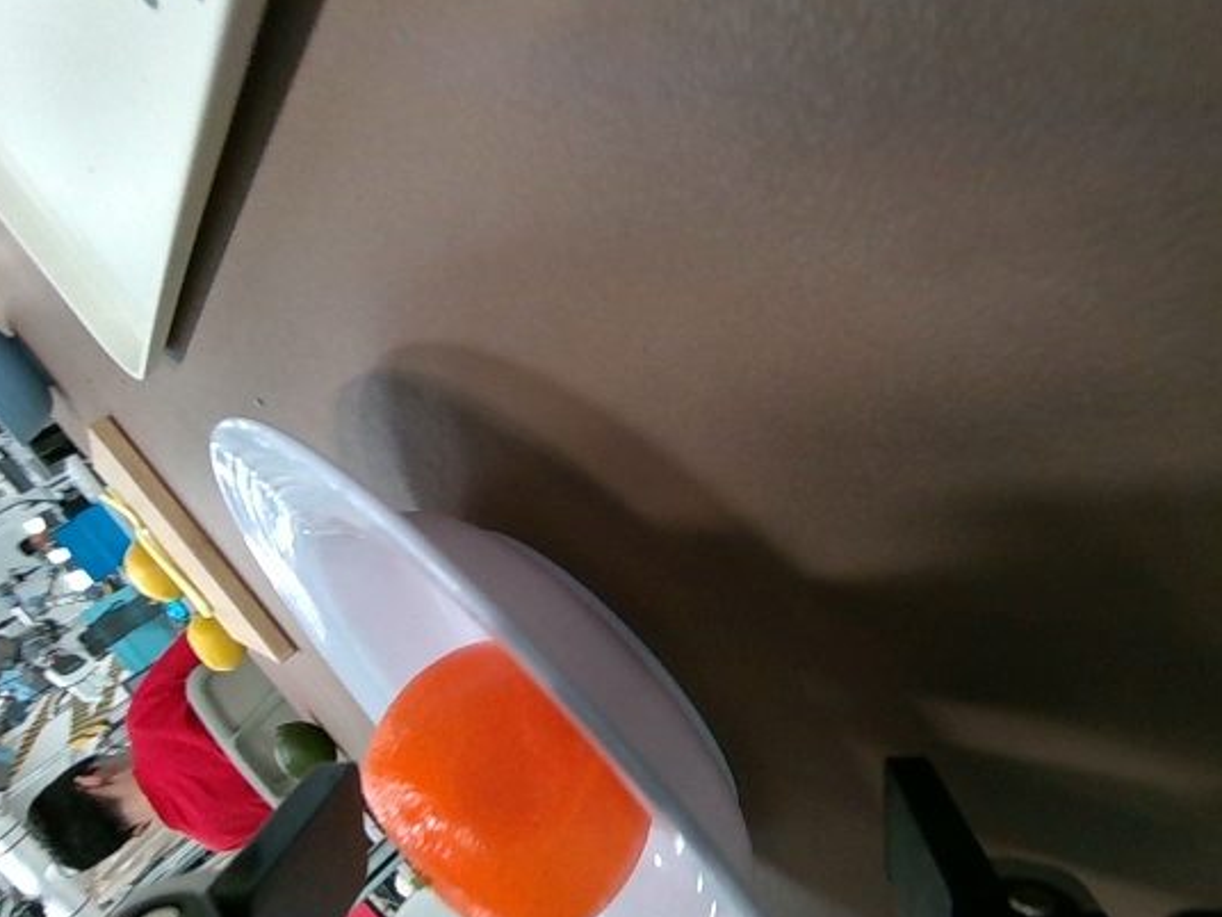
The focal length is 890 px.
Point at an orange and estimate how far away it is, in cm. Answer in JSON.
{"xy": [493, 794], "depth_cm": 19.8}
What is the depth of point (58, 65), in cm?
23.7
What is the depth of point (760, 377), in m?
0.117
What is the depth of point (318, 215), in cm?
18.5
